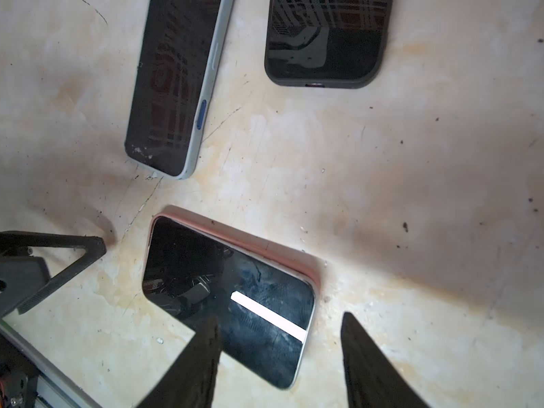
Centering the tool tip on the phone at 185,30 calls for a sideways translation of 6.7 cm to the left.
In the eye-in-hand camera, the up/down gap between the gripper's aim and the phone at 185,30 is 11.7 cm up.
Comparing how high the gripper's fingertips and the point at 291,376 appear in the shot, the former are higher.
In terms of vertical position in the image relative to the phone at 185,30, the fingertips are further down.
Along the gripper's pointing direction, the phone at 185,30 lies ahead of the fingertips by 14.8 cm.
